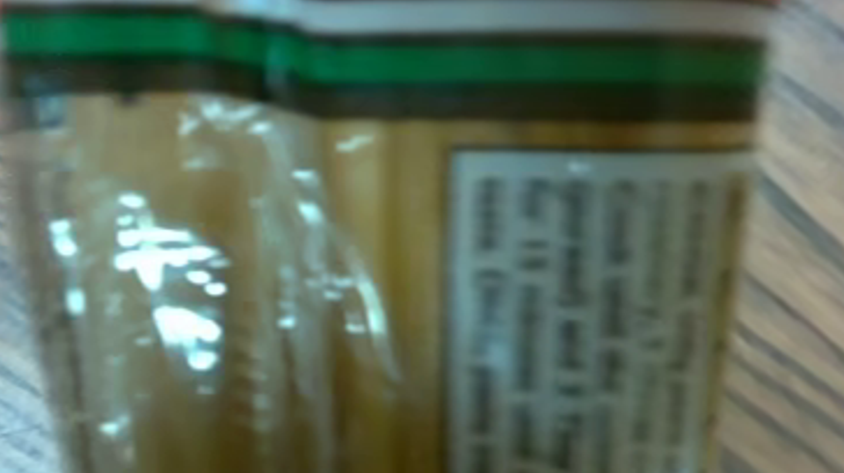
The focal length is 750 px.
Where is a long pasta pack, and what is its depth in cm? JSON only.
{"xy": [381, 86], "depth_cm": 8.8}
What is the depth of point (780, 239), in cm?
9.8
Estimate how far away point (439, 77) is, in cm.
8.8
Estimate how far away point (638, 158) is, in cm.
9.3
